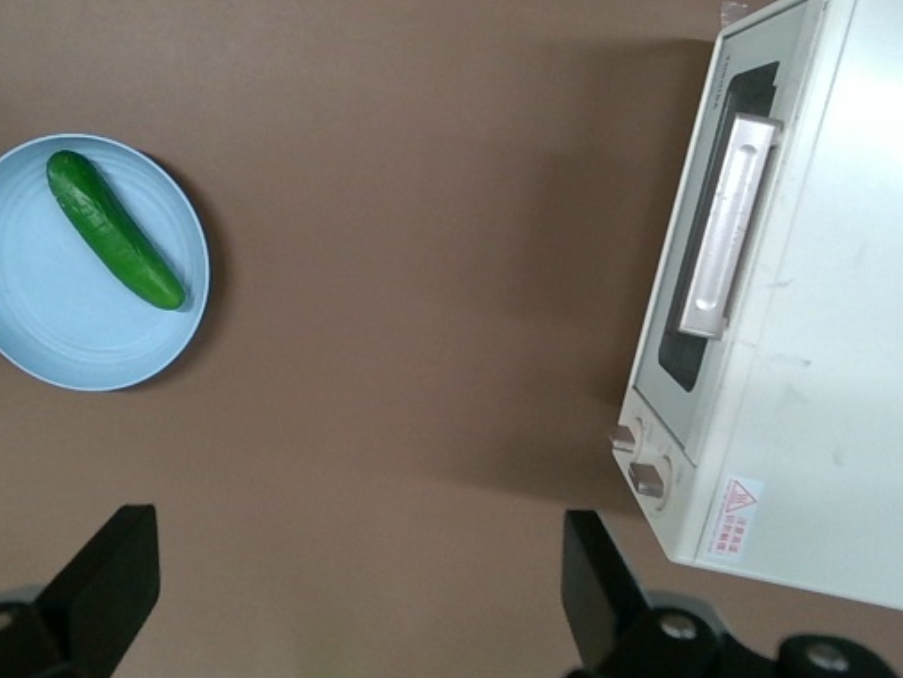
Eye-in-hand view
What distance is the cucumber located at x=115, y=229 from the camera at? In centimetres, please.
About 57.3 centimetres.

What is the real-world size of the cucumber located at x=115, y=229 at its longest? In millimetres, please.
About 163 millimetres.

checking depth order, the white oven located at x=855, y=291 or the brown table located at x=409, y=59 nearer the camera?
The white oven.

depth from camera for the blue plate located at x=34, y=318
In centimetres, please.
About 62.2 centimetres.

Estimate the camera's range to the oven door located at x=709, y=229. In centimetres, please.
About 40.5 centimetres.

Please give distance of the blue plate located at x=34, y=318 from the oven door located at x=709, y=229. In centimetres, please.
About 56.7 centimetres.

